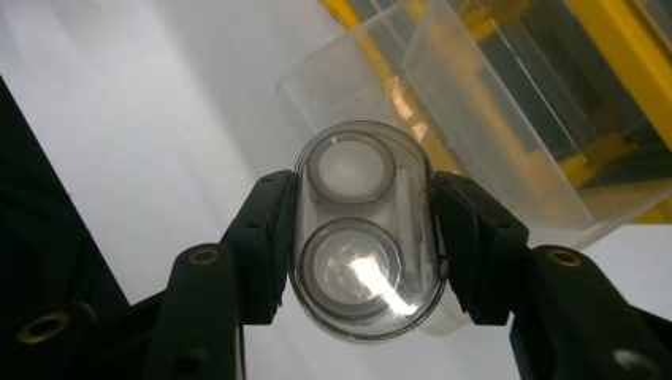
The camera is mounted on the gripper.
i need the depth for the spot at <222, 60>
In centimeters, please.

The depth is 32.9 centimeters.

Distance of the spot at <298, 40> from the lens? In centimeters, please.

I'd say 33.6 centimeters.

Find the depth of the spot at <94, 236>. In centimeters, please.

It's 30.5 centimeters away.

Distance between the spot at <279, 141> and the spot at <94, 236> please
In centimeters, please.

Looks like 18.5 centimeters.

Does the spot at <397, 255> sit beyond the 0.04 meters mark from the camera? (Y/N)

Y

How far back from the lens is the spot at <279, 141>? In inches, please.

The camera is 12.8 inches from the spot at <279, 141>.

